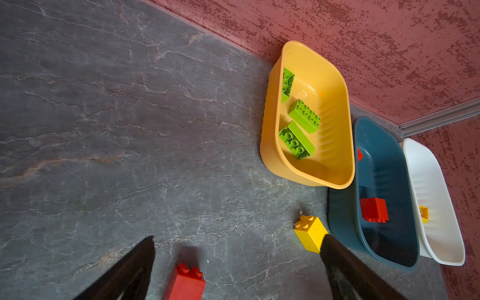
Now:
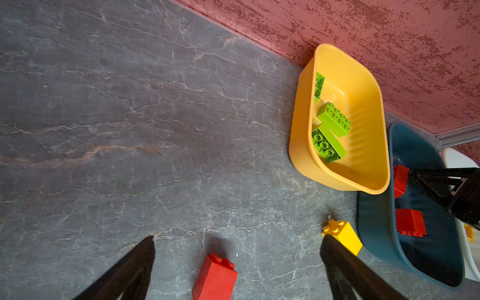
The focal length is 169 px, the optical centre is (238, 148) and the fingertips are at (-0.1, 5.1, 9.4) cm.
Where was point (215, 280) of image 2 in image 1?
[181, 292]
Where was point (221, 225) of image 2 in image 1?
[190, 233]
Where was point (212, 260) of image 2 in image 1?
[178, 272]
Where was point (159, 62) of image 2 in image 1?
[115, 62]
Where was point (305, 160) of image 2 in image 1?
[274, 160]
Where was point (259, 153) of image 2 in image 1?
[230, 155]
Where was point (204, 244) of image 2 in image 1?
[172, 255]
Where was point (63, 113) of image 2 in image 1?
out of view
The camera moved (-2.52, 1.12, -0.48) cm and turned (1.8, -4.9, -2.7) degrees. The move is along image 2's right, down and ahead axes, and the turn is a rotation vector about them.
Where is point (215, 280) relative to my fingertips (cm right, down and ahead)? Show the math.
In image 1: (181, 292)
Lens distortion: small
Corrected for the turn = (181, 292) rotated by (-1.8, 4.9, 2.7) degrees = (189, 295)
Parallax in x = 189 - 215 = -26 px
Pixels from centre = 189 - 238 = -49 px
Depth = (focal length · move right - pixels from centre · move ahead) / parallax = (169 · (-2.52) - (-49) · (-0.48)) / (-26) = (-425.88 - 23.52) / (-26) = -449.4 / (-26) = 17.3 cm
Right of the camera ≈ -2.3 cm
Down from the camera ≈ 12.6 cm
From the fingertips = (right, down, depth) - fingertips = (-2.3, 12.6, 17.3) - (-0.1, 5.1, 9.4) = (-2.2, 7.5, 7.9) cm
Is that point where the fingertips would close? no
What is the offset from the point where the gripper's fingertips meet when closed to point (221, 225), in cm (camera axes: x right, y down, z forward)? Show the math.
In image 1: (190, 233)
Lens distortion: small
Corrected for the turn = (190, 233) rotated by (-1.8, 4.9, 2.7) degrees = (201, 236)
Parallax in x = 201 - 221 = -20 px
Pixels from centre = 201 - 238 = -37 px
Depth = (focal length · move right - pixels from centre · move ahead) / parallax = (169 · (-2.52) - (-37) · (-0.48)) / (-20) = (-425.88 - 17.76) / (-20) = -443.64 / (-20) = 22.2 cm
Right of the camera ≈ -2.2 cm
Down from the camera ≈ 9.4 cm
From the fingertips = (right, down, depth) - fingertips = (-2.2, 9.4, 22.2) - (-0.1, 5.1, 9.4) = (-2.1, 4.3, 12.8) cm
Is that point where the fingertips would close? no
